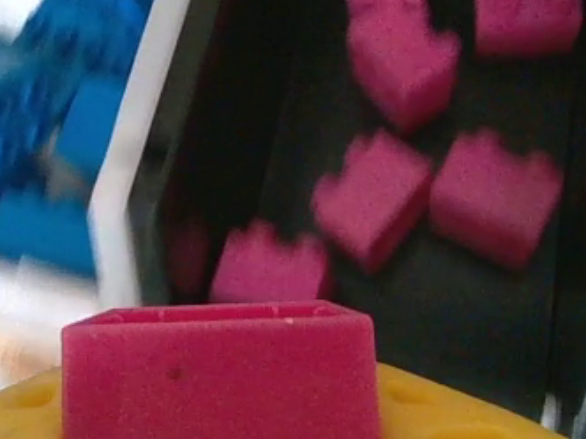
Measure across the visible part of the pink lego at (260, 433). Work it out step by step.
Real size ≈ 3.2 cm
Edge pixels: (62, 438), (379, 431)
Apparent size = √((379 − 62)² + (438 − 431)²) = 317 px
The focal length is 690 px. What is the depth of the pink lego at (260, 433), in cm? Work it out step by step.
Distance = focal length × real size ÷ apparent size = 690 × 3.2 ÷ 317 = 7.0 cm
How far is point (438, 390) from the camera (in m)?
0.080
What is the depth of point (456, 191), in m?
0.197
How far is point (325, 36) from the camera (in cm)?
26.2
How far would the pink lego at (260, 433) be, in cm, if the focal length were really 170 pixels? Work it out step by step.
Distance = focal length × real size ÷ apparent size = 170 × 3.2 ÷ 317 = 1.7 cm
